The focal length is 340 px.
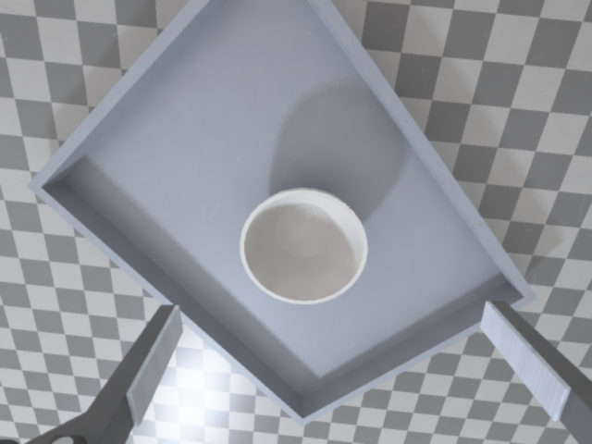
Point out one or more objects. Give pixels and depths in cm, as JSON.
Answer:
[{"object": "tray", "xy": [255, 138], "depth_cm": 24.5}, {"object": "bowl", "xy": [303, 246], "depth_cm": 27.2}]

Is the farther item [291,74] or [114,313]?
[114,313]

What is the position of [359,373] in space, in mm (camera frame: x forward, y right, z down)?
(315, 59, 141)

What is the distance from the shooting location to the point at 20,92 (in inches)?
9.60

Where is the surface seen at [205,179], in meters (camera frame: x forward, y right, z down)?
(0.259, -0.069, -0.032)

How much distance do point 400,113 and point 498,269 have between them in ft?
0.524

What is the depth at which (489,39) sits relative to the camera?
0.217m

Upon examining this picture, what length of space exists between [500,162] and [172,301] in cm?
27.5

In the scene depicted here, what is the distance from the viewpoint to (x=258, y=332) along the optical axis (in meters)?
0.312

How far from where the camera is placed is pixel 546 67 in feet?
0.728

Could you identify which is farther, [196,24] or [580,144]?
[580,144]

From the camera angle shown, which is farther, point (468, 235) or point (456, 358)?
point (456, 358)

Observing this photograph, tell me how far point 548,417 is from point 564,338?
101 millimetres

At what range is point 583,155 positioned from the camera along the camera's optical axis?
0.794ft

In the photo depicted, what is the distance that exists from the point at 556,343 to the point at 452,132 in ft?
0.729

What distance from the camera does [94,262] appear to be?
296mm

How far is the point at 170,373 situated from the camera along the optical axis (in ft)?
1.119

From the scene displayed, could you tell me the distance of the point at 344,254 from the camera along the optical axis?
26.0cm
